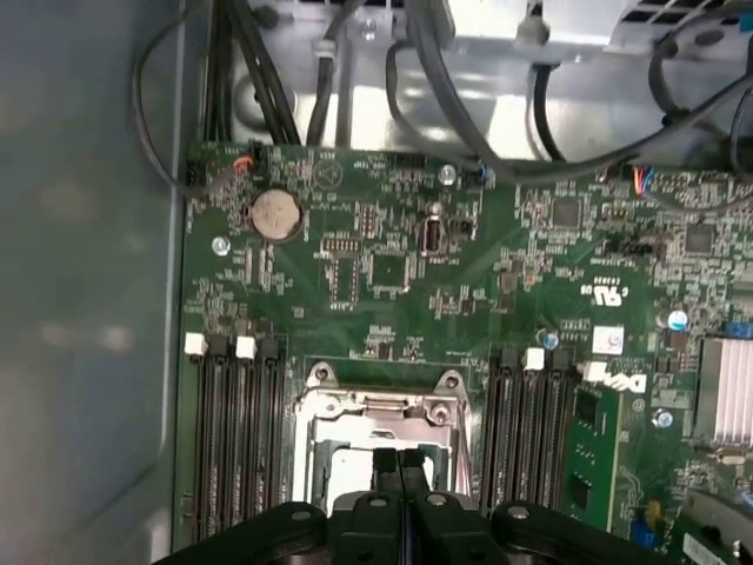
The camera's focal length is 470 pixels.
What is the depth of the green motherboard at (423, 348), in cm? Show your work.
Real size ≈ 21.8 cm
Edges: (185, 347), (703, 350)
Size in pixels = √((703 − 185)² + (350 − 347)²) = 518 px
Distance from the camera = focal length × real size ÷ size in pixels = 470 × 21.8 ÷ 518 = 19.8 cm
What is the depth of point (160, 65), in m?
0.173
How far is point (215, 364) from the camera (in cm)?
19.4
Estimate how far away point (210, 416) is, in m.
0.198
